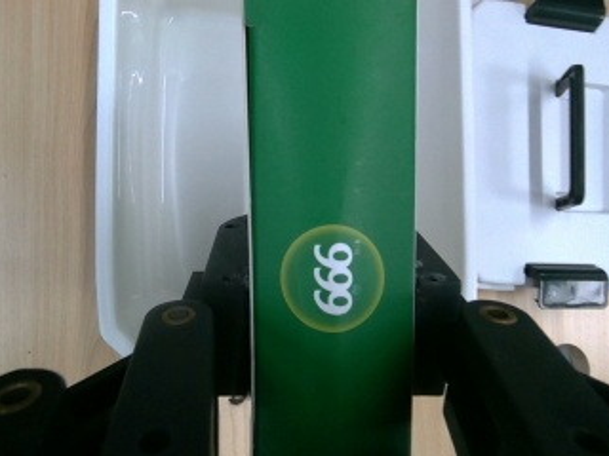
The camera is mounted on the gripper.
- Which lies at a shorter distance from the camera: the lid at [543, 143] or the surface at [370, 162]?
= surface at [370, 162]
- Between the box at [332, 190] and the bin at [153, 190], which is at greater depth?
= bin
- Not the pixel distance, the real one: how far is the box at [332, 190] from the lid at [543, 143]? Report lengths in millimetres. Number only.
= 341
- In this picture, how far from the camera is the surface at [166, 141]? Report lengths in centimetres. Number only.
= 29.4
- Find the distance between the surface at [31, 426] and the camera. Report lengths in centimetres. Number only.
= 5.0
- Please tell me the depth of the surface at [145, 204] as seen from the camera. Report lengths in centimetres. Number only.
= 28.7
